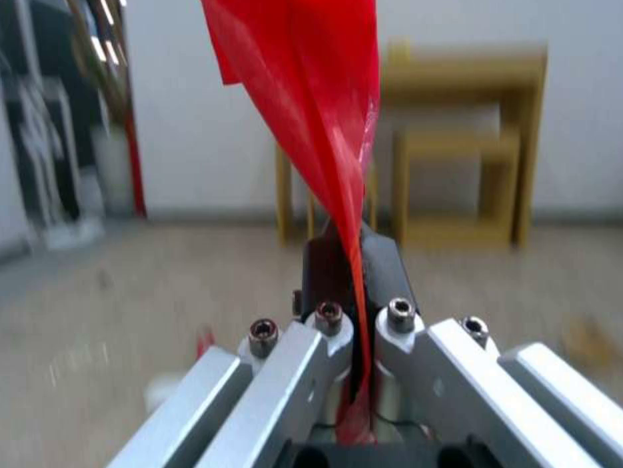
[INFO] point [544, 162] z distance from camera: 201 centimeters
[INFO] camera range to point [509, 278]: 157 centimeters
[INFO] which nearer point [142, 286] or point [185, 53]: Point [142, 286]
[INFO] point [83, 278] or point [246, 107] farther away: Point [246, 107]
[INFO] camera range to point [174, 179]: 232 centimeters
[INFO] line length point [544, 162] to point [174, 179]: 246 centimeters
